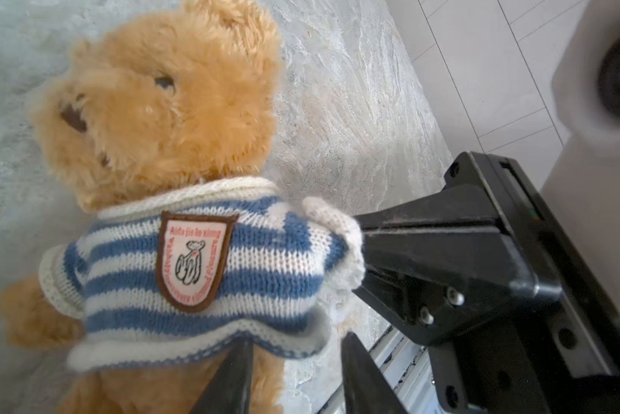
As seen from the camera, a string stretched from the gripper to the teddy bear would run in which direction, left or right?
A) right
B) left
Answer: B) left
To tow the teddy bear further from the centre of the photo, which side of it should the rope be tied to, right or left?
A) right
B) left
Answer: B) left
